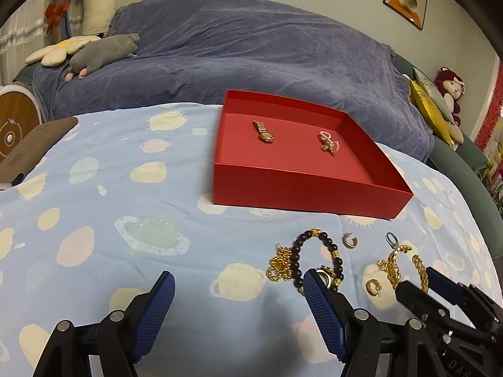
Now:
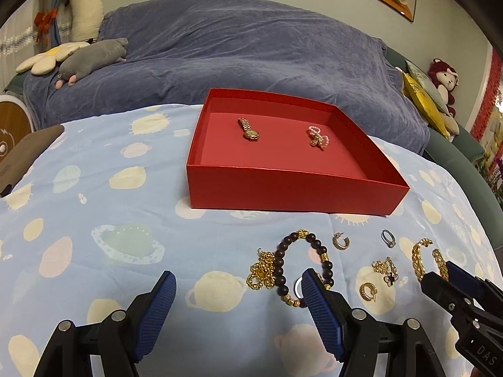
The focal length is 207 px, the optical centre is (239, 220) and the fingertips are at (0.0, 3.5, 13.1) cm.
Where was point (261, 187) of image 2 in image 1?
[281, 188]
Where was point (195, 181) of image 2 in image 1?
[218, 179]
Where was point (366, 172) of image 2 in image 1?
[373, 178]
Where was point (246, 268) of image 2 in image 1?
[265, 261]
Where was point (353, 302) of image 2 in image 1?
[360, 297]
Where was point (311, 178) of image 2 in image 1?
[322, 181]
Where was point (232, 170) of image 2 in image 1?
[252, 170]
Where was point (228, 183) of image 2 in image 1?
[250, 182]
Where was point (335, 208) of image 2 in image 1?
[344, 210]
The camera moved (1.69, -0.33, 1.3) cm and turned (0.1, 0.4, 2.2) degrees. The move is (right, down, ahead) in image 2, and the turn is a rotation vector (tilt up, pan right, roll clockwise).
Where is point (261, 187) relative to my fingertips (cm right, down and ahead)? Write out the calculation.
Match in image 1: (281, 188)
Lens distortion: small
Corrected for the turn = (281, 188) rotated by (-0.1, -0.4, -2.2) degrees = (278, 187)
Parallax in x = 278 - 261 = 17 px
Pixels from centre = 278 - 239 = 39 px
Depth = (focal length * move right - pixels from centre * move ahead) / parallax = (207 * 1.69 - 39 * 1.3) / 17 = (349.83 - 50.7) / 17 = 299.13 / 17 = 17.6 cm
Right of the camera = (x - centre x) * depth / focal length = (261 - 239) * 17.6 / 207 = 1.9 cm
Down from the camera = (y - centre y) * depth / focal length = (187 - 220) * 17.6 / 207 = -2.8 cm
From the fingertips = (right, down, depth) - fingertips = (1.9, -2.8, 17.6) - (0.0, 3.5, 13.1) = (1.9, -6.3, 4.5) cm
Would the fingertips close on that exact spot? no
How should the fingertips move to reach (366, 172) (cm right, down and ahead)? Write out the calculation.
Match in image 1: (373, 178)
Lens distortion: too large to triangulate
Depth ~ 25.9 cm
Right of the camera ~ 18.8 cm
Down from the camera ~ -7.1 cm
From the fingertips = (right, down, depth) - fingertips = (18.8, -7.1, 25.9) - (0.0, 3.5, 13.1) = (18.8, -10.6, 12.8) cm
Would the fingertips close on that exact spot? no
